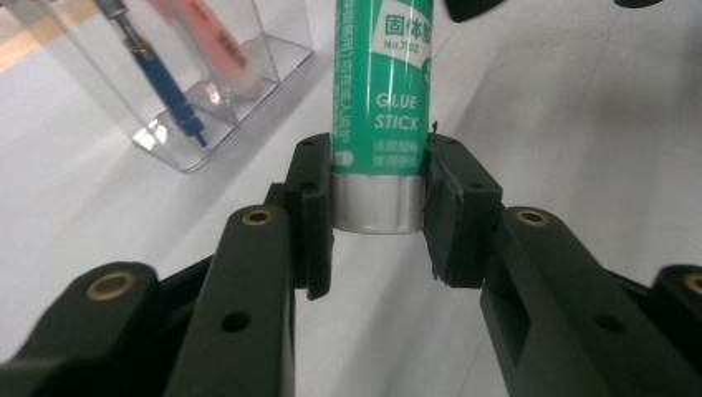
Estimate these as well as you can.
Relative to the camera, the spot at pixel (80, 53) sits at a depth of 14 centimetres.
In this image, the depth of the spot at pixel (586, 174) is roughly 18 centimetres.
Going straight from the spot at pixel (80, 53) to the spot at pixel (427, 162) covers 15 centimetres.
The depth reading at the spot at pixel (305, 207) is 7 centimetres.
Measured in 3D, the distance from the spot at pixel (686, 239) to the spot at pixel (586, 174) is 5 centimetres.
